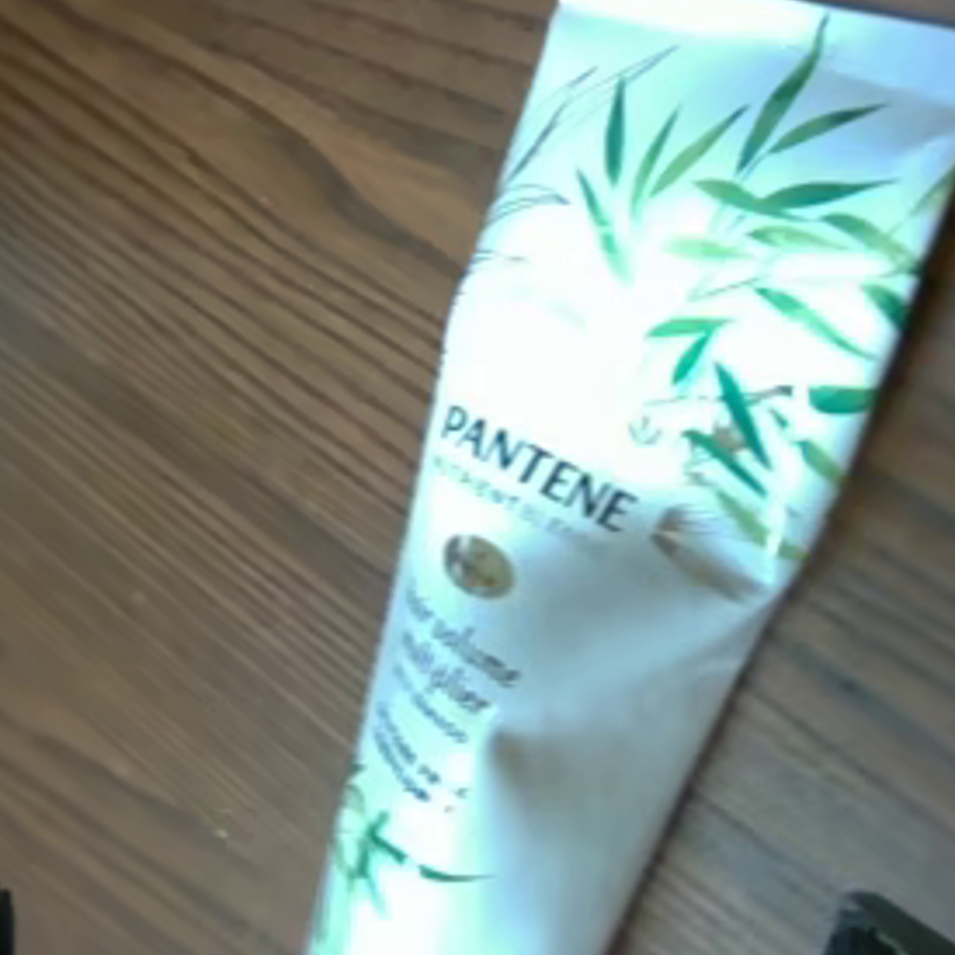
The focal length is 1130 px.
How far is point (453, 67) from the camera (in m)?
0.184
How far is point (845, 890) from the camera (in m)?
0.184
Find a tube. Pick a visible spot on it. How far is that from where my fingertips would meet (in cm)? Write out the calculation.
Where the fingertips would meet: pixel (407, 954), depth ≈ 9.5 cm
Tube: pixel (755, 123), depth ≈ 13.6 cm
Ahead = object depth − fingertip depth = 13.6 − 9.5 = 4.1 cm
Right of the fingertips ≈ 4.2 cm
Down from the fingertips ≈ -8.6 cm
Total distance = √(ahead² + right² + down²) = √(4.1² + 4.2² + (-8.6)²) = 10.4 cm
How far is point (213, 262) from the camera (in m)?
0.222
